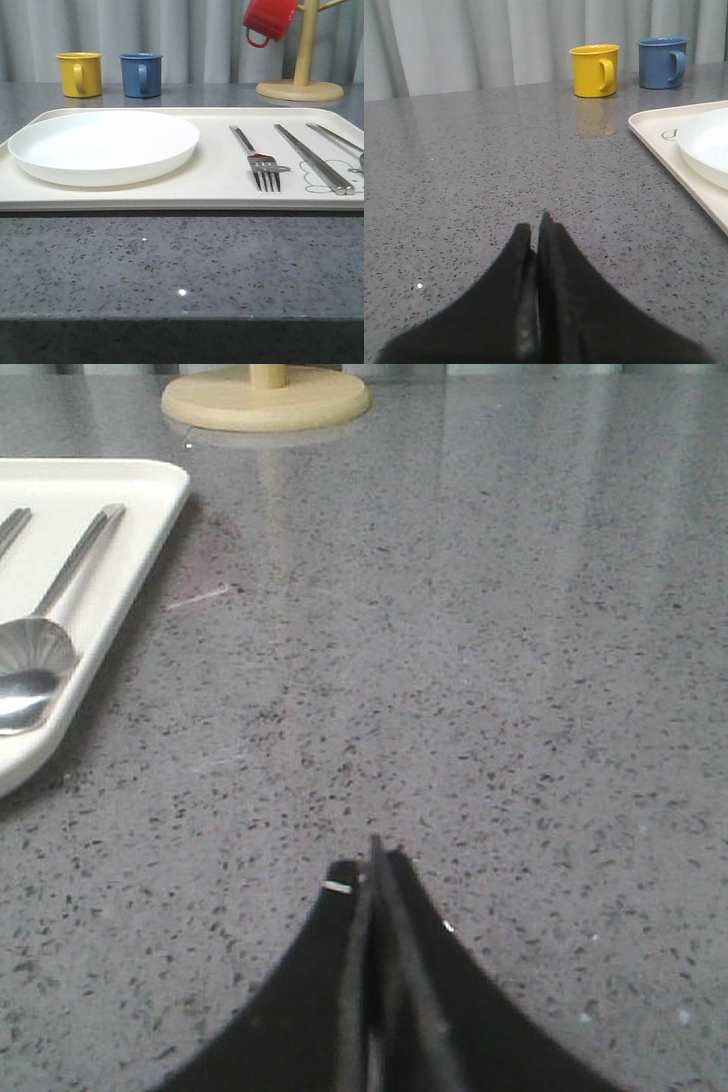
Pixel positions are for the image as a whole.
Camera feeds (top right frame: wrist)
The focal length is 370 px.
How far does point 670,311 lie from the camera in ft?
0.636

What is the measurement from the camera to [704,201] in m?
0.259

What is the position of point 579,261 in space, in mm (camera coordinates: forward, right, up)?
(93, 8, -20)

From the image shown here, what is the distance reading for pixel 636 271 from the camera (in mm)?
221

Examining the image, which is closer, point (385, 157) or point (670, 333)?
point (670, 333)

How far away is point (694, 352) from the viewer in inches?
2.31

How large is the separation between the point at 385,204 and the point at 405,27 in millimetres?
435

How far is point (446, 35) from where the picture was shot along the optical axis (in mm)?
643

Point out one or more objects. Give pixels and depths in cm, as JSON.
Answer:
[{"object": "tray", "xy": [723, 220], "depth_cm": 23.9}]

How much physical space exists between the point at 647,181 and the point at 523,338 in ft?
0.879

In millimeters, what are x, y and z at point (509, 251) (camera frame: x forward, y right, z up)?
(100, -10, -18)

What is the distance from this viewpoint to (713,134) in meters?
0.377

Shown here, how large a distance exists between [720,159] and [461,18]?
500 mm

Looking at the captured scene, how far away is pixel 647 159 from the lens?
1.166 feet

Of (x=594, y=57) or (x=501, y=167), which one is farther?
(x=594, y=57)

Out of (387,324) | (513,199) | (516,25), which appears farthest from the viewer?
(516,25)

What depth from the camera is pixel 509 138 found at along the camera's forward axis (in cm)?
43.9

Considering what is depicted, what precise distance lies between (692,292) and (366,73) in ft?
2.167
